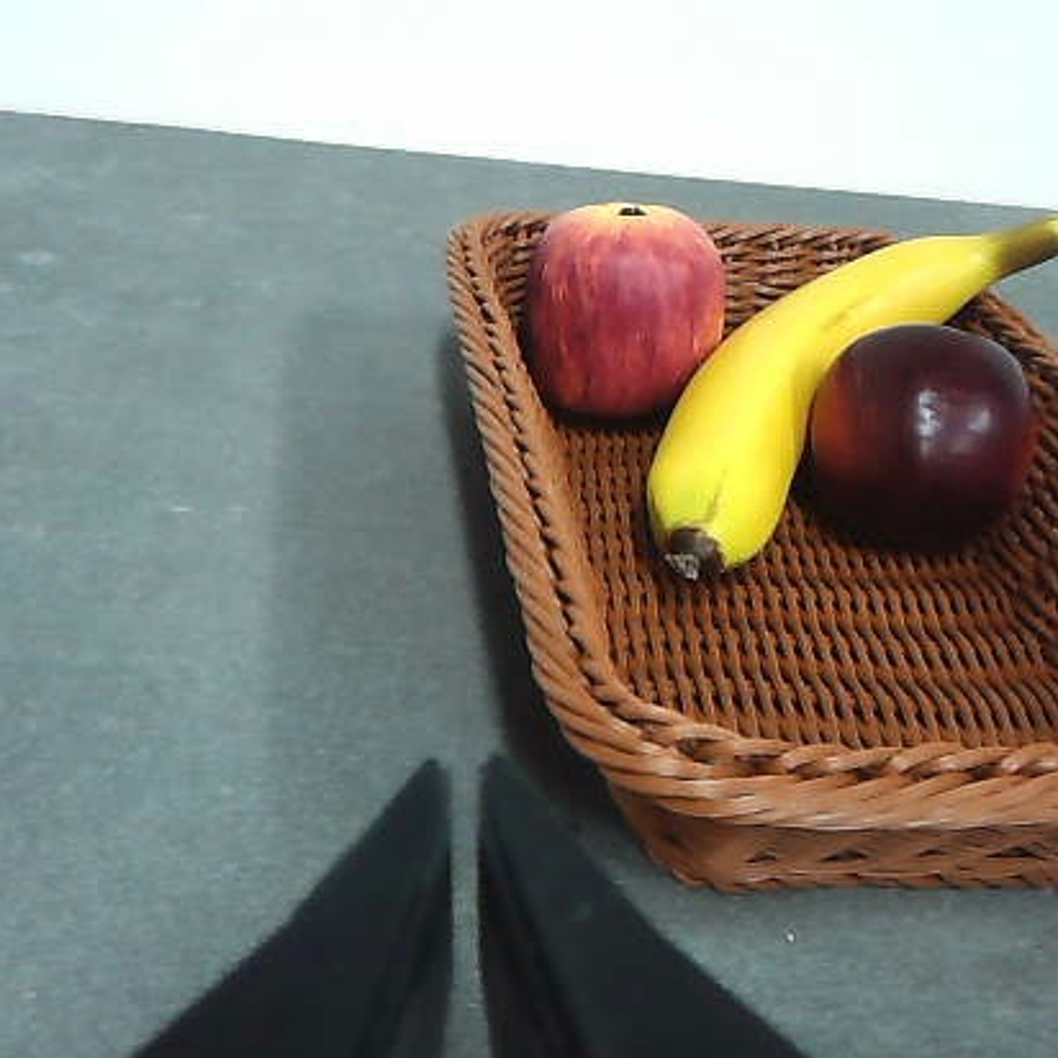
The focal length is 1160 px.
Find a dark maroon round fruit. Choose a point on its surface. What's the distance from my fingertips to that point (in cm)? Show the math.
Where the fingertips would meet: pixel (475, 791), depth ≈ 12.3 cm
Dark maroon round fruit: pixel (923, 432), depth ≈ 33.2 cm
Forward = object depth − fingertip depth = 33.2 − 12.3 = 20.9 cm
Right of the fingertips ≈ 12.9 cm
Down from the fingertips ≈ -5.2 cm
Total distance = √(forward² + right² + down²) = √(20.9² + 12.9² + (-5.2)²) = 25.1 cm
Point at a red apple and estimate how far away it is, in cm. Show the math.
Position in the image: (627, 291)
Edge pixels: (618, 417), (631, 204)
Size in the image = √((631 − 618)² + (417 − 204)²) = 213 px
True size ≈ 7.2 cm
Distance = focal length × true size ÷ size in the image = 1160 × 7.2 ÷ 213 = 39.2 cm
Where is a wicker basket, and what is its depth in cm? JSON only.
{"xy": [1031, 704], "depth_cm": 31.1}
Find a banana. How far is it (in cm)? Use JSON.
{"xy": [735, 432], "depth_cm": 33.9}
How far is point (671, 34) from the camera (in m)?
0.672
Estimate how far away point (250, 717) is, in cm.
29.0
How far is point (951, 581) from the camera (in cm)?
35.3
